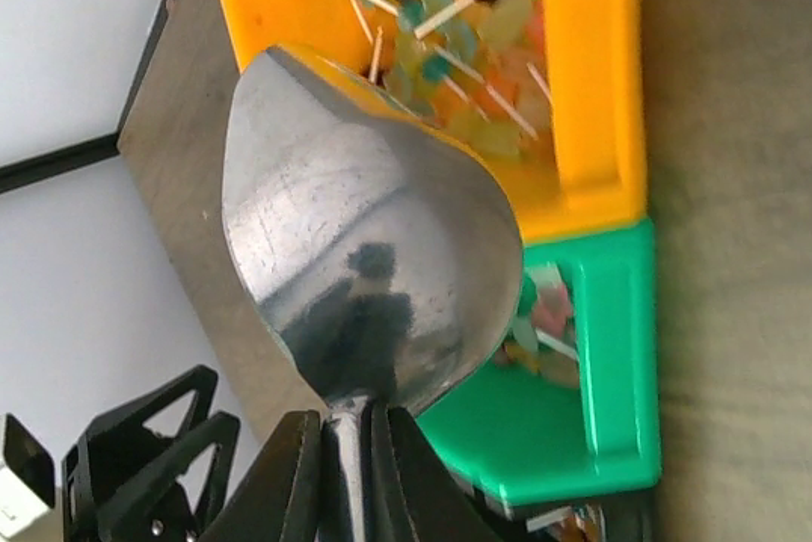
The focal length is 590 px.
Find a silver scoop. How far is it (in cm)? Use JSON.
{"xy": [373, 234], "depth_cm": 9.0}
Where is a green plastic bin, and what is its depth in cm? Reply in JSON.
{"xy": [530, 441], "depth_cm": 27.1}
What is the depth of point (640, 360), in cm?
22.8
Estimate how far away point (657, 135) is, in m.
0.22
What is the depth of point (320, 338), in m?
0.09
